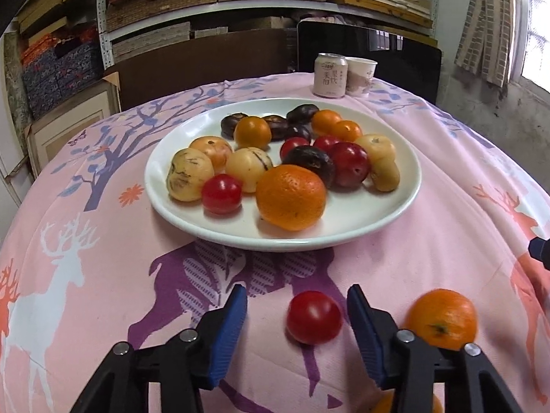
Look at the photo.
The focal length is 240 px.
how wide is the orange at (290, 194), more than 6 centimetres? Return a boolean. false
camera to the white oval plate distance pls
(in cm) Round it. ~18 centimetres
